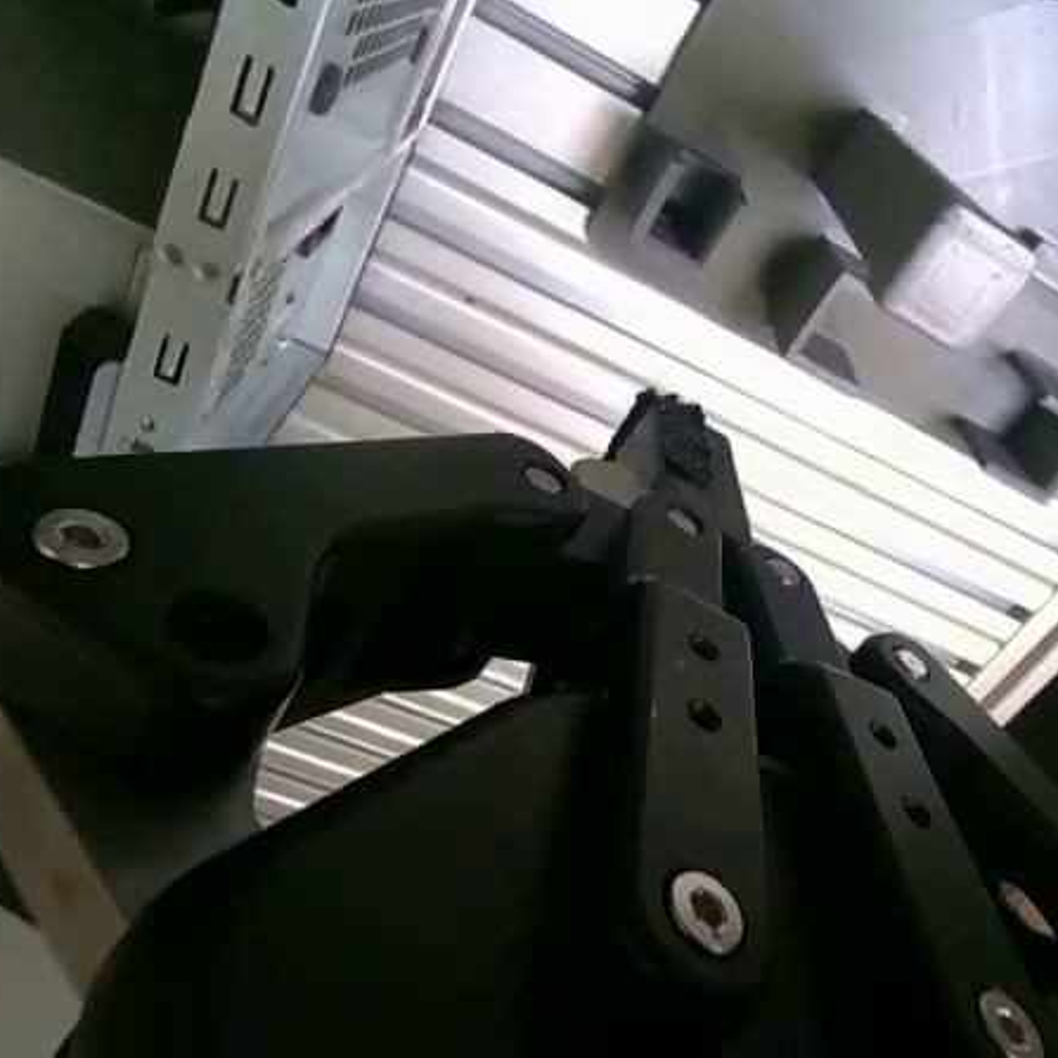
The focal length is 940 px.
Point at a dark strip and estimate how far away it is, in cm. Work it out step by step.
Location: (495, 10)
Edge pixels: (478, 1), (653, 100)
Apparent span = sqrt((653 - 478)^2 + (100 - 1)^2) = 201 px
Real span ≈ 6.6 cm
Depth = focal length * real span / apparent span = 940 * 6.6 / 201 = 30.9 cm
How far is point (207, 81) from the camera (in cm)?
16.6
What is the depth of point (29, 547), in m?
0.067
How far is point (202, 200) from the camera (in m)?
0.177
